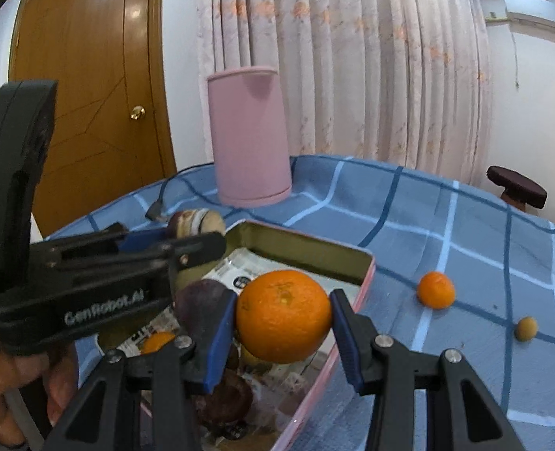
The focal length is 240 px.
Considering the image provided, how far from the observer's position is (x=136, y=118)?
2.779 feet

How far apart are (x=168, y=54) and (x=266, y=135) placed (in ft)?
2.83

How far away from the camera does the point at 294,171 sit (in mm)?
478

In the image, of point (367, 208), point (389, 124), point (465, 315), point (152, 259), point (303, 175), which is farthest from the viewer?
point (389, 124)

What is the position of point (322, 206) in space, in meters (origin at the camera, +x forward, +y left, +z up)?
(0.390, -0.073, 0.030)

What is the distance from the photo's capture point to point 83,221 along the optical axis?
1.132 ft

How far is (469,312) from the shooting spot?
174 millimetres

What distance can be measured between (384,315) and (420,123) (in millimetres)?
1563

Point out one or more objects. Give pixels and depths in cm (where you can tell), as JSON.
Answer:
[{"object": "tiny yellowish fruit", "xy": [526, 328]}, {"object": "small tangerine", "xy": [436, 290], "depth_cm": 18.2}]

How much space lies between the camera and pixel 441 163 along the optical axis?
4.983 feet

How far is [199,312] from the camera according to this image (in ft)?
0.52

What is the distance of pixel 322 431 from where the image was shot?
11.2 centimetres

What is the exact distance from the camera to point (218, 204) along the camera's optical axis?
1.358ft

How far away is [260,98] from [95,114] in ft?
2.96

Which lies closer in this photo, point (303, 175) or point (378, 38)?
point (303, 175)

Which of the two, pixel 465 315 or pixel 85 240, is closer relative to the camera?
pixel 85 240

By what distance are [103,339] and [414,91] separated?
1.63m

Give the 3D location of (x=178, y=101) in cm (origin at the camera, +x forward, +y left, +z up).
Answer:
(89.3, 43.2, 54.3)
